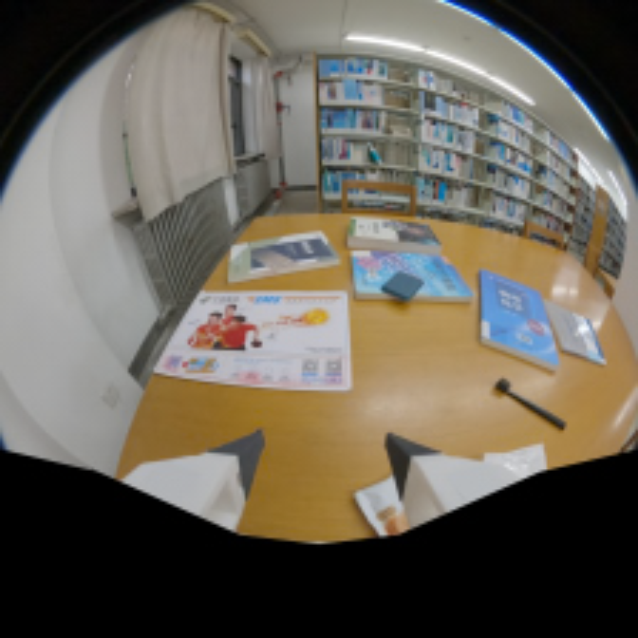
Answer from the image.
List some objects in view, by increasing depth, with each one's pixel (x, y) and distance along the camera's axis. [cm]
1. white snack packet: [383, 508], 19.5 cm
2. blue book: [514, 314], 40.8 cm
3. blue book: [371, 269], 52.8 cm
4. gray book: [297, 252], 59.6 cm
5. metal radiator: [180, 249], 147.7 cm
6. metal radiator: [252, 178], 283.8 cm

